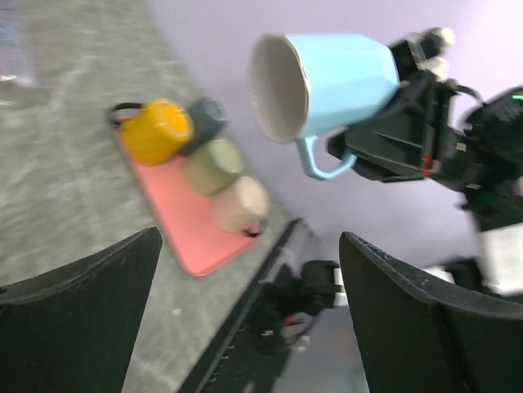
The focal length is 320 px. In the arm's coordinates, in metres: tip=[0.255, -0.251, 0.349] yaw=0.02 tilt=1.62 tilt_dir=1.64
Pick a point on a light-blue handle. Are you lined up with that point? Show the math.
Light-blue handle: at (306, 143)
Where the gripper would land if lowered straight down: (15, 370)
Gap right in the picture ≈ 0.046 m
Gap up in the picture ≈ 0.106 m
Picture right, in the arm's axes = (cos(yaw), sin(yaw)) = (cos(0.02), sin(0.02)) = (1.000, 0.020)
Picture up, in the arm's axes = (-sin(yaw), cos(yaw)) = (-0.020, 1.000)
Move = gap right * picture right + gap up * picture up = 0.046 * (1.000, 0.020) + 0.106 * (-0.020, 1.000) = (0.044, 0.107) m
Goal = tip + move = (0.255, -0.251) + (0.044, 0.107) = (0.299, -0.144) m
Length of the move = sqrt(0.044^2 + 0.107^2) = 0.116 m
Lined up (within 0.02 m)? 0.116 >= 0.02, so no
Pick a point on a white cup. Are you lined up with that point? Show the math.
White cup: at (239, 206)
Where the gripper would land if lowered straight down: (15, 370)
Gap right in the picture ≈ 0.205 m
Gap up in the picture ≈ 0.302 m
Picture right, in the arm's axes = (cos(yaw), sin(yaw)) = (cos(0.02), sin(0.02)) = (1.000, 0.020)
Picture up, in the arm's axes = (-sin(yaw), cos(yaw)) = (-0.020, 1.000)
Move = gap right * picture right + gap up * picture up = 0.205 * (1.000, 0.020) + 0.302 * (-0.020, 1.000) = (0.199, 0.306) m
Goal = tip + move = (0.255, -0.251) + (0.199, 0.306) = (0.454, 0.055) m
Length of the move = sqrt(0.199^2 + 0.306^2) = 0.365 m
Lined up (within 0.02 m)? 0.365 >= 0.02, so no
